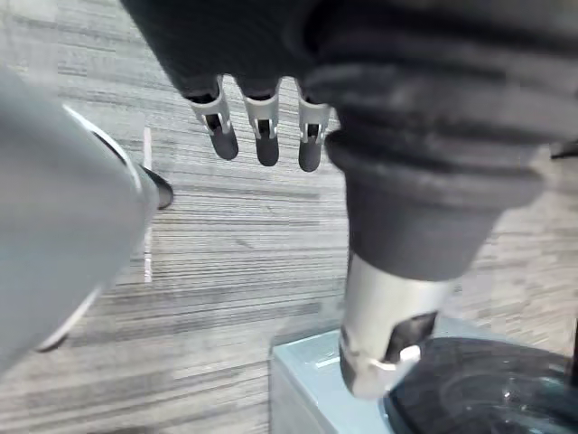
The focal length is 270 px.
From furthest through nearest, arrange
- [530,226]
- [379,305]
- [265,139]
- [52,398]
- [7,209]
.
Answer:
1. [530,226]
2. [52,398]
3. [265,139]
4. [7,209]
5. [379,305]

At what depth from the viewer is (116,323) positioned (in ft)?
1.662

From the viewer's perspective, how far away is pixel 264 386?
625mm

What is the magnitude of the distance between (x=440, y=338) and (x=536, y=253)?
753 mm

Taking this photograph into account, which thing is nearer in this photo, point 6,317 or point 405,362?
point 405,362

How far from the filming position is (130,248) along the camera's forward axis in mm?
237

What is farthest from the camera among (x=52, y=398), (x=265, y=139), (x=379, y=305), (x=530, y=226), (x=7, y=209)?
(x=530, y=226)

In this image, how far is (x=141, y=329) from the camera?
522mm

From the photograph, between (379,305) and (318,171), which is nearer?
(379,305)

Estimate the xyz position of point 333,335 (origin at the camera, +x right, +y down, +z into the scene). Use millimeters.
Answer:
(96, 274, 674)

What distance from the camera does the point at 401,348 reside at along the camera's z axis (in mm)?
79

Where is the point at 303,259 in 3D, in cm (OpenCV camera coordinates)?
(2.1, 8.3, 65.5)

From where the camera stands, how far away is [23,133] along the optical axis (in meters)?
0.113

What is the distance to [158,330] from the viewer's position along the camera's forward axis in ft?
1.752

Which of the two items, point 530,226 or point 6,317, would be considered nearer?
point 6,317

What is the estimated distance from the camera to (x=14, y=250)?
114 mm

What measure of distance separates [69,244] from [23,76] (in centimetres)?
51.3

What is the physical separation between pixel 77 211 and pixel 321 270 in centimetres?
57.2

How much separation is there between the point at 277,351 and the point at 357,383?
57.4 cm

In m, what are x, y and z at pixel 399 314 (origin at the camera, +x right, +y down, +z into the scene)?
(0.028, 0.023, 0.071)

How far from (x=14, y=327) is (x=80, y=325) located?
45.5cm

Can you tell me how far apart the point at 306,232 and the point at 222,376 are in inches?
14.35

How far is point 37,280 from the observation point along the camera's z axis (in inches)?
5.14
